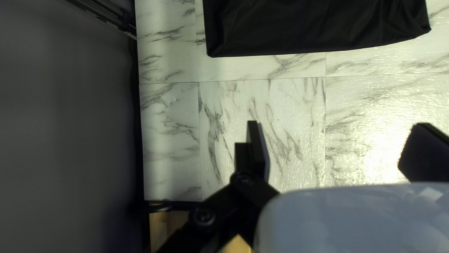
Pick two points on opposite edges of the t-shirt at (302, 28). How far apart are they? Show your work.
Actual span ≈ 50.0 cm
Edge pixels: (204, 28), (430, 28)
Span in the image = 430 − 204 = 226 px
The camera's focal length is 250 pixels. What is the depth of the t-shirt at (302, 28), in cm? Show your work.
Depth = focal length × actual span ÷ span in the image = 250 × 50.0 ÷ 226 = 55.3 cm
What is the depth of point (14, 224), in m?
0.367
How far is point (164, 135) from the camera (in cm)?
66.0
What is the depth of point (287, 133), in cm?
61.5
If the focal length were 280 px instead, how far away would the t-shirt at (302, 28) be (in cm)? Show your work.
Depth = focal length × actual span ÷ span in the image = 280 × 50.0 ÷ 226 = 61.9 cm
